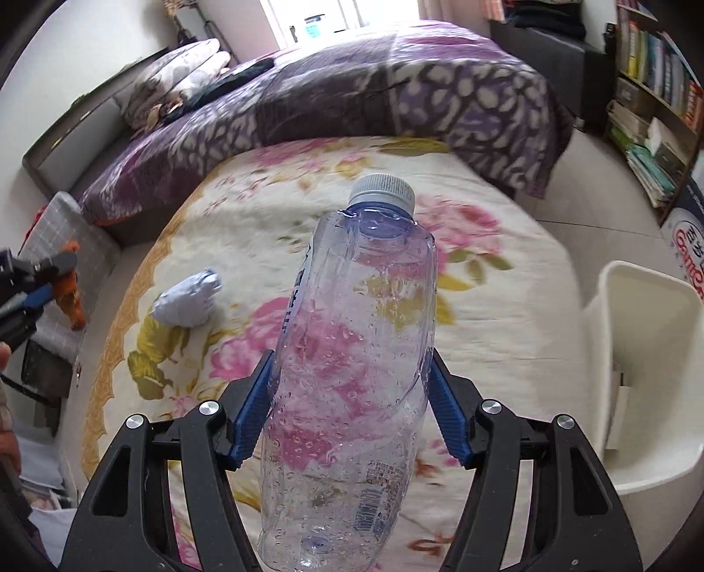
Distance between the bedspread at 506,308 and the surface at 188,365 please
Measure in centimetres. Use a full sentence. The actual distance between the bedspread at 506,308 and the surface at 188,365 is close to 30.8 cm.
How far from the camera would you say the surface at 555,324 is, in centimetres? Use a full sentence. Measured from the camera, the surface at 555,324 is 17.4 cm away.
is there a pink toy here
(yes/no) no
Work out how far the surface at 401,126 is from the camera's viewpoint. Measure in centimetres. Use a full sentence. The range from the camera to the surface at 401,126 is 37.9 cm.
